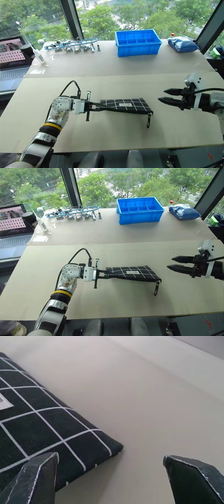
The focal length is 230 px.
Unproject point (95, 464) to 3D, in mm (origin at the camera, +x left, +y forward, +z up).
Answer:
(13, 190, -37)

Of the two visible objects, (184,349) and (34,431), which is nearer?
(34,431)

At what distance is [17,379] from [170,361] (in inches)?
6.78

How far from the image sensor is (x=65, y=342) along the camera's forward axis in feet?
1.035

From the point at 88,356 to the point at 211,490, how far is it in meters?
0.254

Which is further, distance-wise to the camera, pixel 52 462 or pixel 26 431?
pixel 26 431

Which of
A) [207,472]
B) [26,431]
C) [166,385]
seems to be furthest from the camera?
[166,385]

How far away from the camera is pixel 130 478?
19.5 cm

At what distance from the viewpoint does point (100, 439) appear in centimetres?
21.1

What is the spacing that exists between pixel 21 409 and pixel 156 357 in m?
0.168

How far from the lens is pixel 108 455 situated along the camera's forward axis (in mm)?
201

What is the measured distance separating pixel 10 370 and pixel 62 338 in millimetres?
100

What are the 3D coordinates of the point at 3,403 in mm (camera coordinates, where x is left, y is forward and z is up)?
(93, 195, 15)

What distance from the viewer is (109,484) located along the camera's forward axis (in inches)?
7.66

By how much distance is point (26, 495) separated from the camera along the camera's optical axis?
62 mm

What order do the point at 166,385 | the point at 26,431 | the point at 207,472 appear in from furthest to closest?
the point at 166,385
the point at 26,431
the point at 207,472

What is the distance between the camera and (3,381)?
0.227 meters

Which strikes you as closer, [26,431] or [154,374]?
[26,431]

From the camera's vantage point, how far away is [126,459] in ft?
0.681

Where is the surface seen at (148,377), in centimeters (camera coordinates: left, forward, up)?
(-4.0, 26.4, 4.6)

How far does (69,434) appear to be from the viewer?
0.196 meters

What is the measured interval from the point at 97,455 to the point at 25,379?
0.407ft

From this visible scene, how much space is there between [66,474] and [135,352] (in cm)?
18.5
